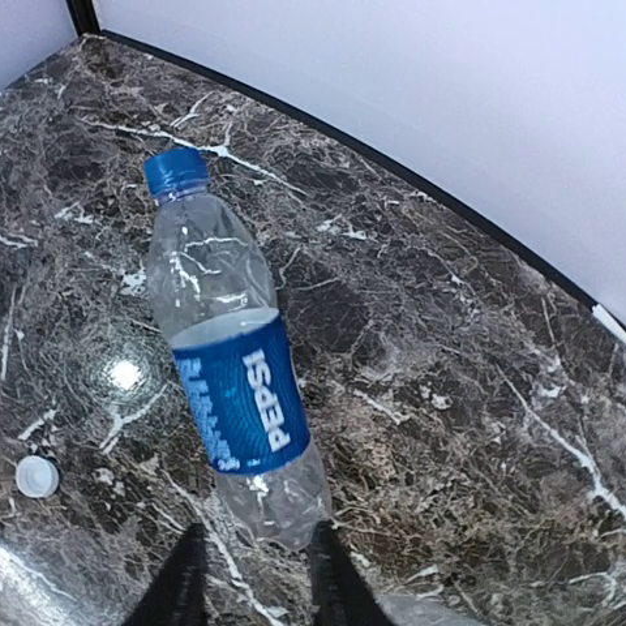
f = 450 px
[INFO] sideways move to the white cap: left: 6.4 inches
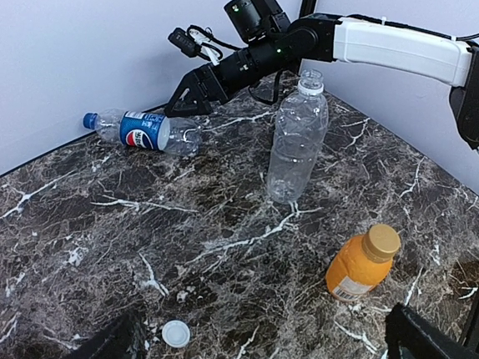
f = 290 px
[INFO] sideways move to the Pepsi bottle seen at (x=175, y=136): left: 6.0 inches
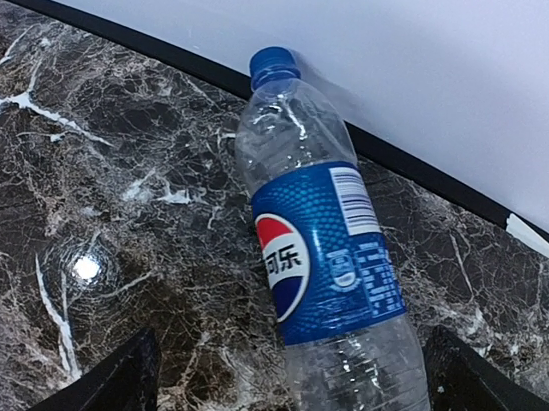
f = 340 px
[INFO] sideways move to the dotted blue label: right: 0.6 inches
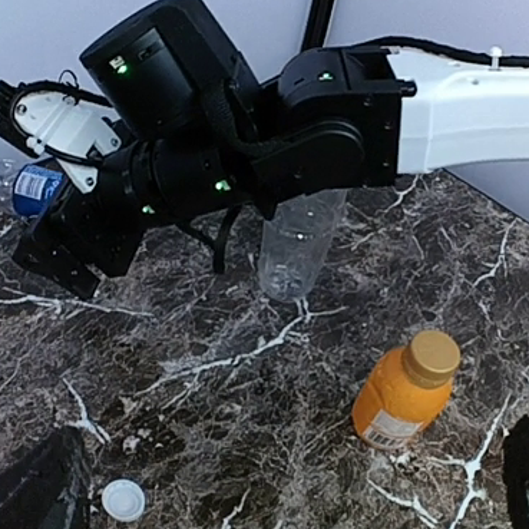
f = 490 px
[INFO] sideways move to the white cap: left: 4.9 inches
